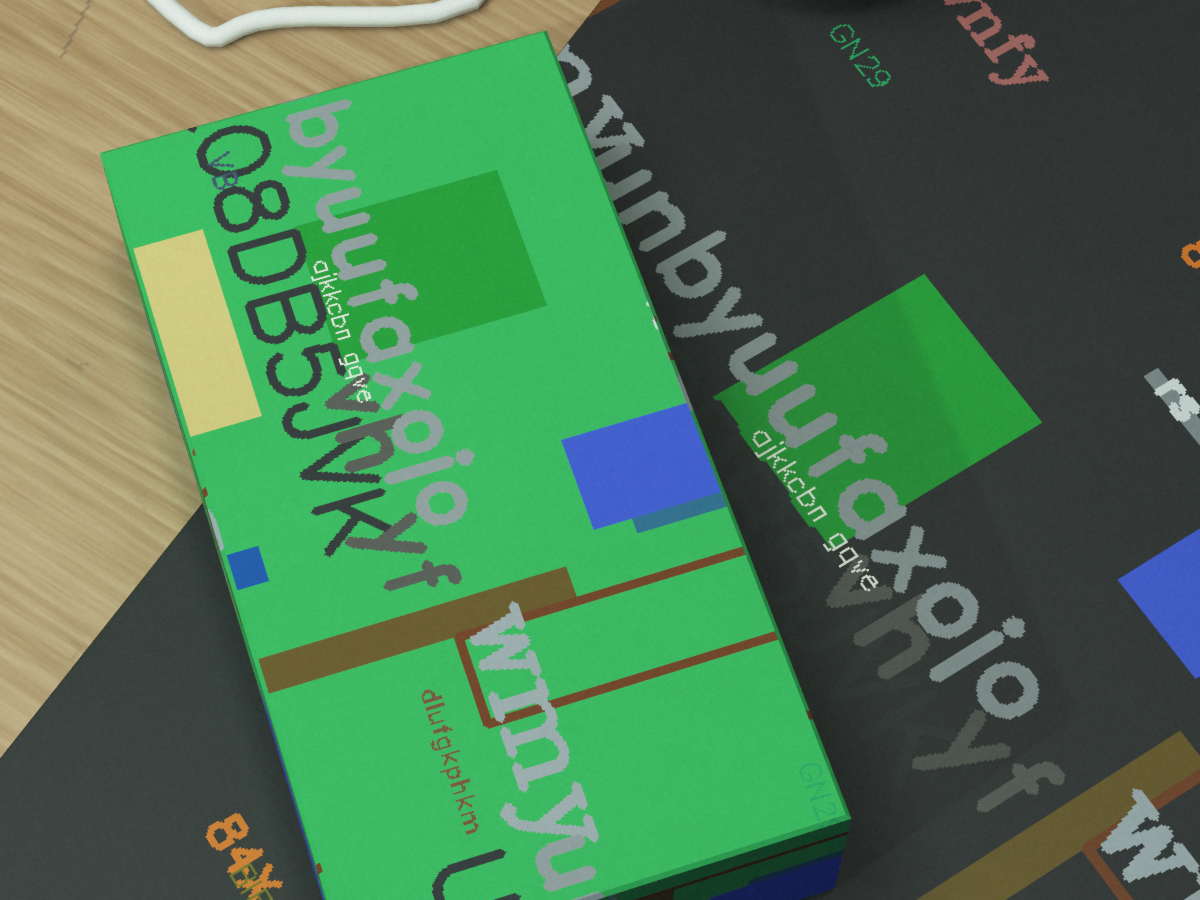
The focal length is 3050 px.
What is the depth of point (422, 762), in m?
0.527
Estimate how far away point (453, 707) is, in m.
0.532
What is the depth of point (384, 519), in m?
0.548
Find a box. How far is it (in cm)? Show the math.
Location: (470, 501)
Endpoints: (230, 592), (707, 448)
Apparent size = sqrt((707 - 230)**2 + (592 - 448)**2) = 498 px
Real size ~ 9.0 cm
Depth = focal length * real size / apparent size = 3050 * 9.0 / 498 = 55.1 cm
